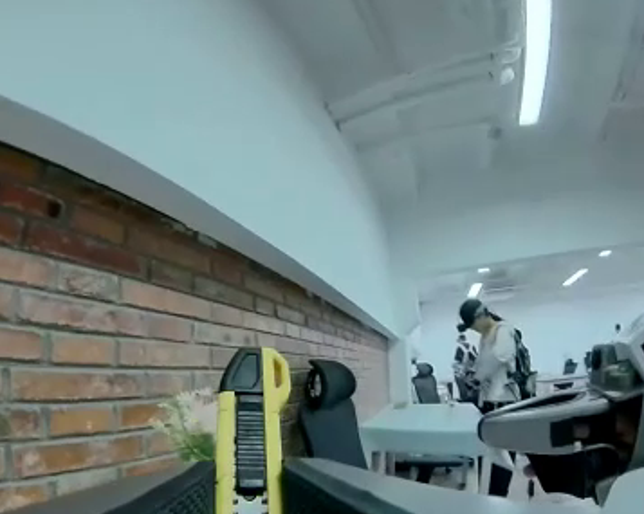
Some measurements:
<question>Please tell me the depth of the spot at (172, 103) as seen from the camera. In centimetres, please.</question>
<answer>46.6cm.</answer>
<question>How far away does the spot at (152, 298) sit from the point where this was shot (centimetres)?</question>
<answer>44.9cm.</answer>
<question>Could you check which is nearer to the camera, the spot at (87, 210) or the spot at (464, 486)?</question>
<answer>The spot at (87, 210).</answer>
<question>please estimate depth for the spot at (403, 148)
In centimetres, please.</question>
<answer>264.9cm.</answer>
